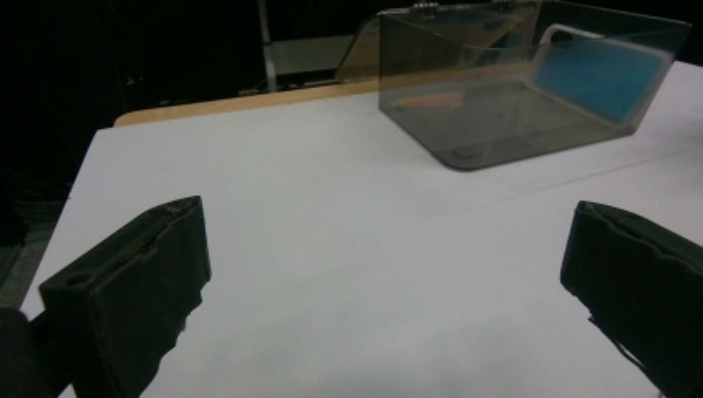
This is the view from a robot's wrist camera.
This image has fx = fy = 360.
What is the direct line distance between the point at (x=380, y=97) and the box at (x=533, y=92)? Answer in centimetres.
Approx. 16.5 cm.
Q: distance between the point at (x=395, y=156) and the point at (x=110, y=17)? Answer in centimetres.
Approx. 144.4 cm.
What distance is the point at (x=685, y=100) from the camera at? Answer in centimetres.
Approx. 43.0 cm.
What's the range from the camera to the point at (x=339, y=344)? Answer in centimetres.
Approx. 17.7 cm.
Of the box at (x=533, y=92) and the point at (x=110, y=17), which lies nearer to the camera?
The box at (x=533, y=92).
